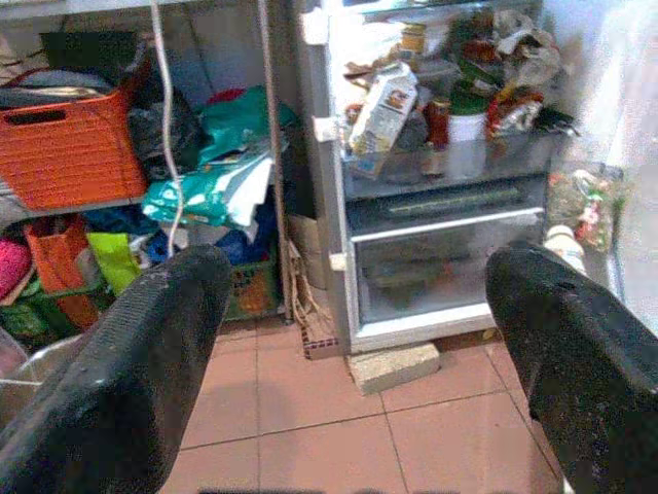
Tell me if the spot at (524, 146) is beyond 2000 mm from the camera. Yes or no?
No
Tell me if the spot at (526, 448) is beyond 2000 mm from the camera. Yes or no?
No
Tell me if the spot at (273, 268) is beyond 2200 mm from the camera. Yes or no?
No
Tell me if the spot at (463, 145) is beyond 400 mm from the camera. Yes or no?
Yes
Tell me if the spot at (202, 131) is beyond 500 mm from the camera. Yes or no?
Yes
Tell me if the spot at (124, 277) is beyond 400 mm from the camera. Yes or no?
Yes
